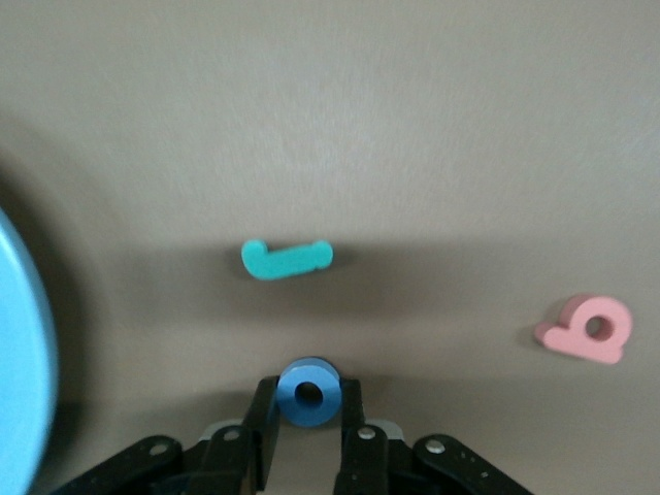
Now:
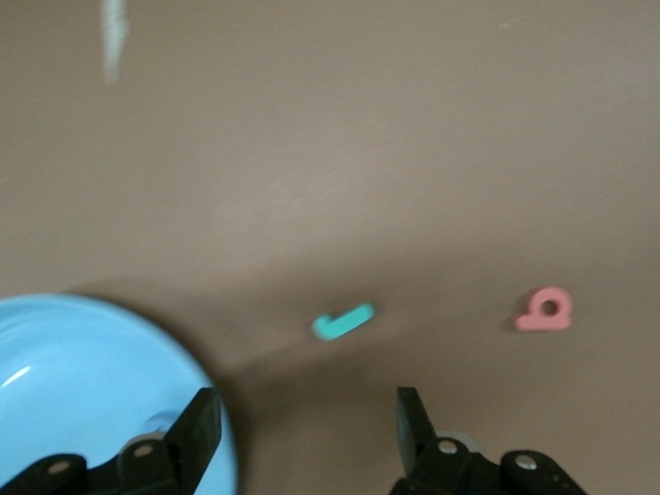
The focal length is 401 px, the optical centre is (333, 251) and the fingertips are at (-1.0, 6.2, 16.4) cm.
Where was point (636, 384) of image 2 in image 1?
out of view
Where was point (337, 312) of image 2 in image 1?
[280, 245]
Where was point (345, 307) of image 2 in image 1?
[292, 242]
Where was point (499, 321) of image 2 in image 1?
[518, 326]
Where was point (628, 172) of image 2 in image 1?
out of view
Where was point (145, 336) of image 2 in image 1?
out of view
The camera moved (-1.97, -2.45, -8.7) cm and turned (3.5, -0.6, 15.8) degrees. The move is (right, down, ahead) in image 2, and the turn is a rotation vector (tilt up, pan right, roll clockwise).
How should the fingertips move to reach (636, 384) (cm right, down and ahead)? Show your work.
Same point in image 1: out of view, so can't triangulate
Estimated depth ≈ 24.8 cm
Right of the camera ≈ 19.0 cm
Down from the camera ≈ 8.3 cm
Offset = (right, down, depth) − fingertips = (19.0, 8.3, 24.8) − (-1.0, 6.2, 16.4) = (20.0, 2.1, 8.4) cm
Between the fingers? no
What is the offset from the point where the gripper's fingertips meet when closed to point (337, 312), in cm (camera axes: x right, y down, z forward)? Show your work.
Same point in image 1: (280, 245)
Lens distortion: small
With the camera's turn undone = (280, 245) rotated by (-3.5, 0.6, -15.8) degrees = (288, 283)
Disparity in x = 288 − 337 = -49 px
Pixels from centre = 288 − 333 = -45 px
Depth = (focal length × move right − pixels from centre × move ahead) ÷ disparity = (401 × (-1.97) − (-45) × (-8.7)) ÷ (-49) = (-789.97 − 391.5) ÷ (-49) = -1181.47 ÷ (-49) = 24.1 cm
Right of the camera = (x − centre x) × depth ÷ focal length = (337 − 333) × 24.1 ÷ 401 = 0.2 cm
Down from the camera = (y − centre y) × depth ÷ focal length = (312 − 251) × 24.1 ÷ 401 = 3.7 cm
Offset = (right, down, depth) − fingertips = (0.2, 3.7, 24.1) − (-1.0, 6.2, 16.4) = (1.2, -2.5, 7.7) cm
Between the fingers? no
